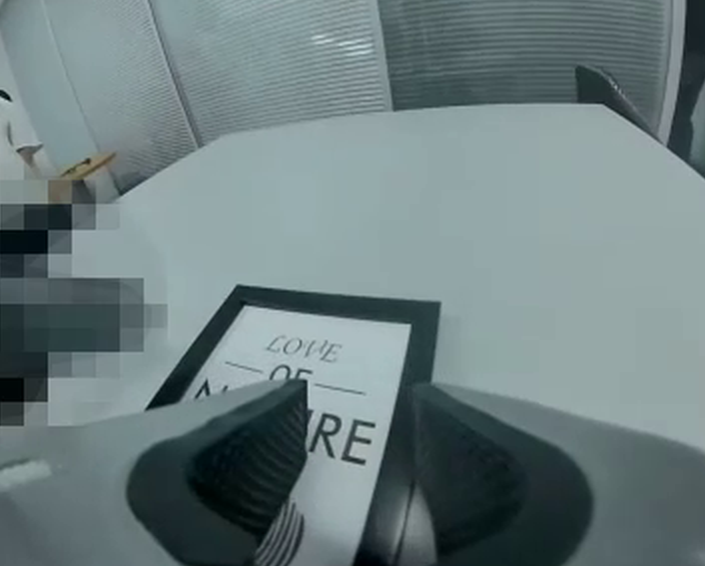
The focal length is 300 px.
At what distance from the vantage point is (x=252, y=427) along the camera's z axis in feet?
0.271

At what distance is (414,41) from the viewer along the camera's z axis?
0.882m

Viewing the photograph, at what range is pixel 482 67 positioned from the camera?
88.1 centimetres

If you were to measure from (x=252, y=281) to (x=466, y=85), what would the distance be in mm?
1126

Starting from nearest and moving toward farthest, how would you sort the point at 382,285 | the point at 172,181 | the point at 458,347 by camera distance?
the point at 458,347
the point at 382,285
the point at 172,181

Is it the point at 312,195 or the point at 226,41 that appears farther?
the point at 226,41

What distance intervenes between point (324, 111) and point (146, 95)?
115.1cm

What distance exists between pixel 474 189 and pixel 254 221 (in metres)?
0.258

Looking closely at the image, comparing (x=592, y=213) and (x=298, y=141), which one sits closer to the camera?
(x=592, y=213)

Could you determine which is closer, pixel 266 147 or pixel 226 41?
pixel 266 147

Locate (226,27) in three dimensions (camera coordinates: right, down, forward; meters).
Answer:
(-0.571, -1.109, 0.993)

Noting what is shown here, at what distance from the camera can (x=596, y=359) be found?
15.0 cm

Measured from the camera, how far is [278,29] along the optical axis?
3.158ft

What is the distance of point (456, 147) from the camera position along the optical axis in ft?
1.324

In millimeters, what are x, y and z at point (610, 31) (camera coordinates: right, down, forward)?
(915, -835, 630)

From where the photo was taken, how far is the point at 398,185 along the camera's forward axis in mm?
345

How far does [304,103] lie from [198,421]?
54.66 inches

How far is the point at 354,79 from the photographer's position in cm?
104.5

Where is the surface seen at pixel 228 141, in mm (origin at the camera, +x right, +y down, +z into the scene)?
(-343, -379, 733)

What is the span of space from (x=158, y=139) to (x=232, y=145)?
4.501 ft

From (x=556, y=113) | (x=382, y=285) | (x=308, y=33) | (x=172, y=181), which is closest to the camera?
(x=382, y=285)

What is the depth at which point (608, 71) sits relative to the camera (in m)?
0.730

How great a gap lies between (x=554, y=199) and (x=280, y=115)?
1324 mm
